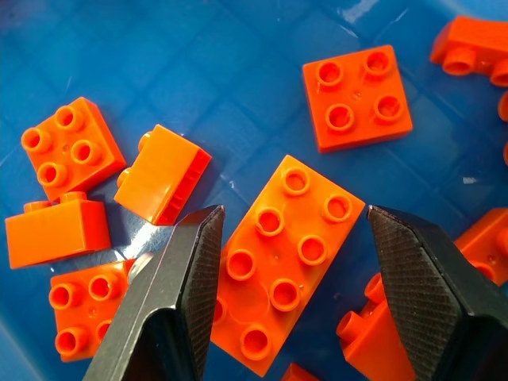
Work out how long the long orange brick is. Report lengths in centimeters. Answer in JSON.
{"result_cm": 6.2}
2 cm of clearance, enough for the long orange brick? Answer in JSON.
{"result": false}
